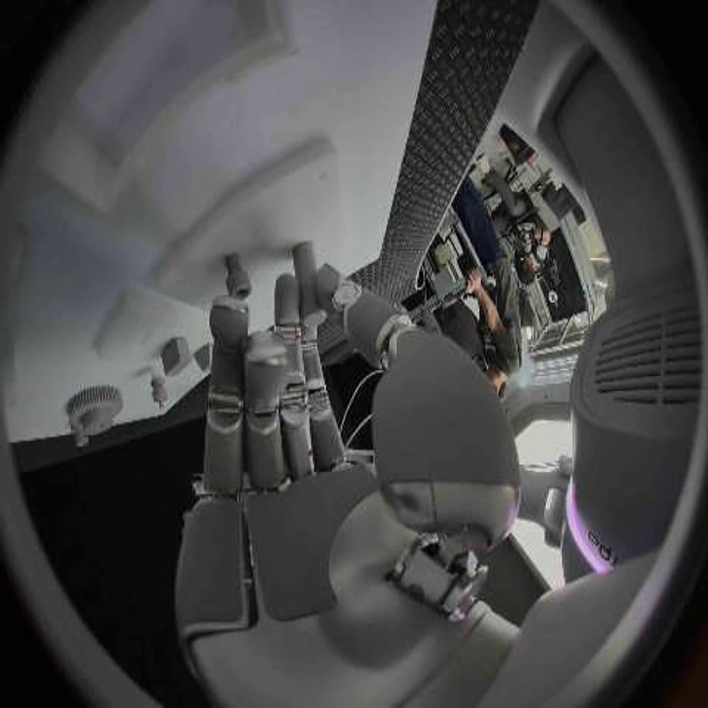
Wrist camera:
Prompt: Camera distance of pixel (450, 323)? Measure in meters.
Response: About 1.146 meters.

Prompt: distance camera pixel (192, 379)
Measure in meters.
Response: About 0.216 meters.

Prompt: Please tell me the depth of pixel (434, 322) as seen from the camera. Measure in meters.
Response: About 1.113 meters.

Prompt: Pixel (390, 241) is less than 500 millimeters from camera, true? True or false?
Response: True.

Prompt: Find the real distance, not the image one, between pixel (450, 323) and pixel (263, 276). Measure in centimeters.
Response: About 123.8 centimeters.

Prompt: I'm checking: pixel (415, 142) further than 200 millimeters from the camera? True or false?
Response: False.

